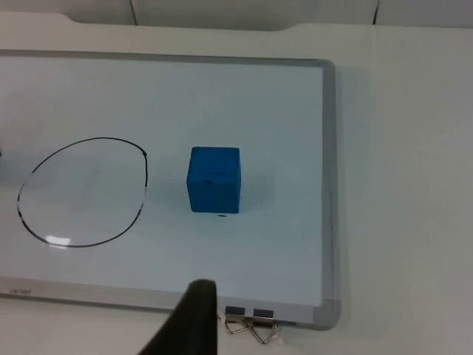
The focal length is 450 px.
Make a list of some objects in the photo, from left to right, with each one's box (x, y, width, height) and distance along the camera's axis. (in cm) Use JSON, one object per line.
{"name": "whiteboard", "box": [0, 55, 324, 253], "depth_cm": 53.3}
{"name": "blue cube", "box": [186, 146, 55, 68], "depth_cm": 42.5}

